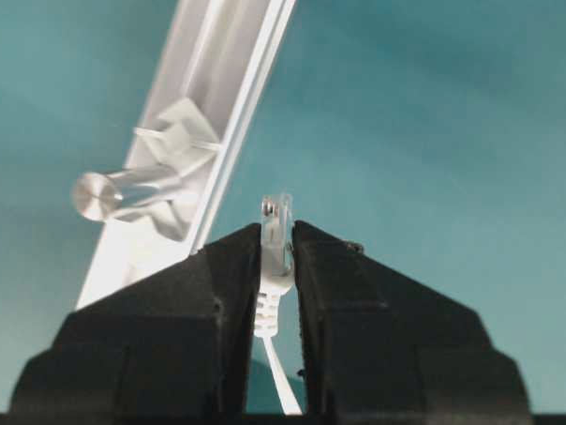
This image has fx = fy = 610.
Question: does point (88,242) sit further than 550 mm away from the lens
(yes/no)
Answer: no

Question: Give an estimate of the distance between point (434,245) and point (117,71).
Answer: 134 mm

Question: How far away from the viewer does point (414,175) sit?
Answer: 217 mm

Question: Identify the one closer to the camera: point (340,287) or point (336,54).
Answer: point (340,287)

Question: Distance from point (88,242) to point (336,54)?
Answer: 118 mm

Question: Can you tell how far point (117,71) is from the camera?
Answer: 230 mm

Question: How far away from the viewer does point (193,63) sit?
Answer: 194 mm

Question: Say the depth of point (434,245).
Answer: 217 mm

